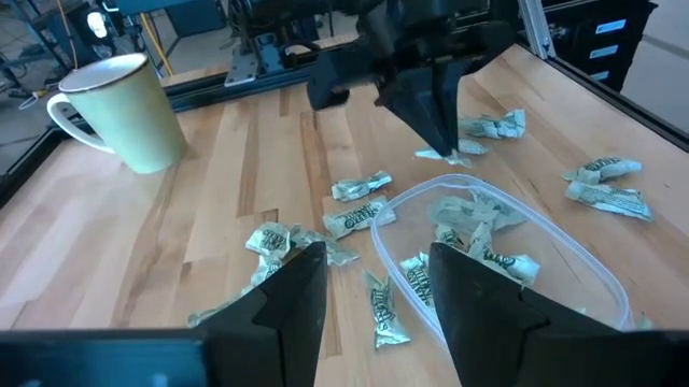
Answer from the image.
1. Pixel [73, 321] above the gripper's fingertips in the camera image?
No.
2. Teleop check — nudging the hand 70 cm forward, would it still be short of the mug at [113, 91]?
No.
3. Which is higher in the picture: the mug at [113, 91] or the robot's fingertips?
The mug at [113, 91].
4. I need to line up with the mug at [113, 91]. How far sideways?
Left: 9.9 in.
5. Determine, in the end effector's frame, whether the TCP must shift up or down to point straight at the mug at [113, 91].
Up.
